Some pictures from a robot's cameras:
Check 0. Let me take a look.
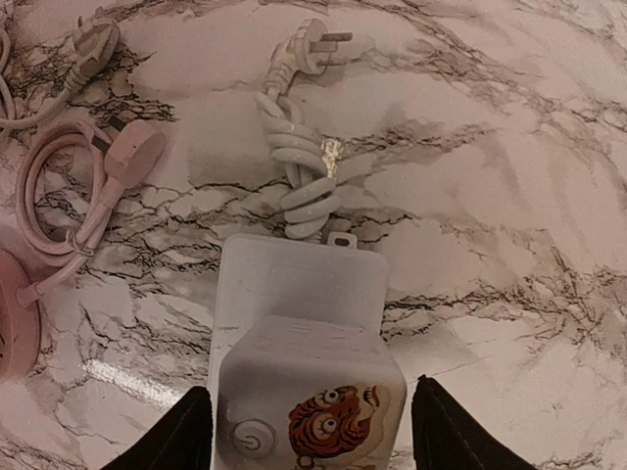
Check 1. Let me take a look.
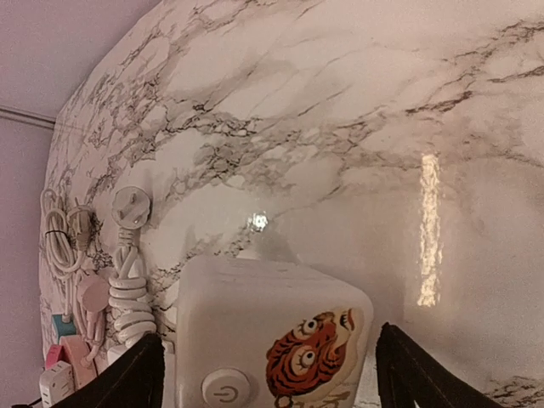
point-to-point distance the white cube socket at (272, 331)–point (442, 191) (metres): 0.081
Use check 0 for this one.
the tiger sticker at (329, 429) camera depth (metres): 0.086
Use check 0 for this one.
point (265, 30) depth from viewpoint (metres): 0.192
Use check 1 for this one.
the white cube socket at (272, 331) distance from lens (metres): 0.076
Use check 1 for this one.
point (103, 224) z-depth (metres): 0.291
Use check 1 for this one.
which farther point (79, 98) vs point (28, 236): point (28, 236)
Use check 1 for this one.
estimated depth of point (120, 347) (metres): 0.194
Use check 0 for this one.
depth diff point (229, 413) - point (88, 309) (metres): -0.094
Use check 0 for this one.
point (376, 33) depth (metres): 0.191
